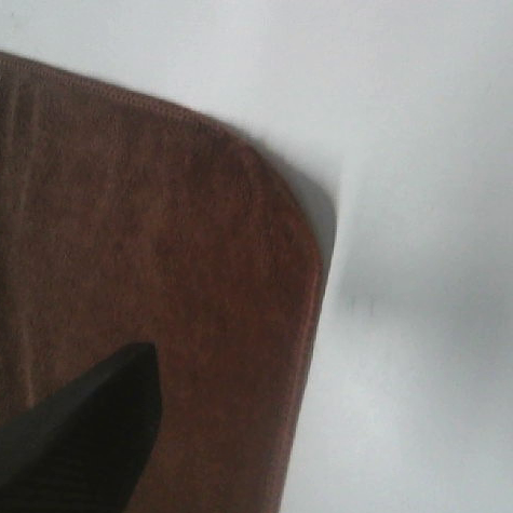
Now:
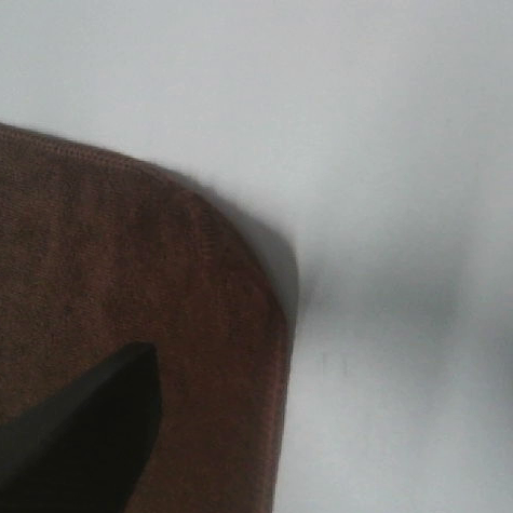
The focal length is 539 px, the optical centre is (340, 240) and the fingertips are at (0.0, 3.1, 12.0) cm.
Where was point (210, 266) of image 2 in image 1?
[256, 213]
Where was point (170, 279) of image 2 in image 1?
[217, 223]
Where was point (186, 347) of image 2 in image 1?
[227, 286]
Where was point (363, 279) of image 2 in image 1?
[395, 229]
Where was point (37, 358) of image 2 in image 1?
[86, 292]
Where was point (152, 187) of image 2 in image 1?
[208, 137]
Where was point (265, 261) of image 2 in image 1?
[306, 211]
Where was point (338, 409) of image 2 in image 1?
[362, 346]
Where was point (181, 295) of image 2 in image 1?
[227, 238]
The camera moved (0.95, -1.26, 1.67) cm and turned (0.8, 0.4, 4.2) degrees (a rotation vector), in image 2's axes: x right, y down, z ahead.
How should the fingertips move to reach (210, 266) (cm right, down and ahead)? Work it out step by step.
Match in image 1: (256, 213)
Lens distortion: small
Without the rotation = (256, 213) rotated by (-0.8, -0.4, -4.2) degrees = (251, 227)
Shift in x = 251 - 210 = 41 px
Pixels from centre = 251 - 340 = -89 px
Depth = (focal length * move right - pixels from centre * move ahead) / shift = (539 * 0.95 - (-89) * 1.67) / 41 = (512.05 - (-148.63)) / 41 = 660.68 / 41 = 16.1 cm
Right of the camera = (x - centre x) * depth / focal length = (210 - 340) * 16.1 / 539 = -3.9 cm
Down from the camera = (y - centre y) * depth / focal length = (266 - 240) * 16.1 / 539 = 0.8 cm
Offset = (right, down, depth) - fingertips = (-3.9, 0.8, 16.1) - (0.0, 3.1, 12.0) = (-3.9, -2.3, 4.1) cm
Would the fingertips close on that exact spot? no
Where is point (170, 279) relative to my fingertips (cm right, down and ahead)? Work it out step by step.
Match in image 1: (217, 223)
Lens distortion: small
Without the rotation = (217, 223) rotated by (-0.8, -0.4, -4.2) degrees = (212, 240)
Shift in x = 212 - 170 = 42 px
Pixels from centre = 212 - 340 = -128 px
Depth = (focal length * move right - pixels from centre * move ahead) / shift = (539 * 0.95 - (-128) * 1.67) / 42 = (512.05 - (-213.76)) / 42 = 725.81 / 42 = 17.3 cm
Right of the camera = (x - centre x) * depth / focal length = (170 - 340) * 17.3 / 539 = -5.5 cm
Down from the camera = (y - centre y) * depth / focal length = (279 - 240) * 17.3 / 539 = 1.3 cm
Offset = (right, down, depth) - fingertips = (-5.5, 1.3, 17.3) - (0.0, 3.1, 12.0) = (-5.5, -1.8, 5.3) cm
Would the fingertips close on that exact spot? no
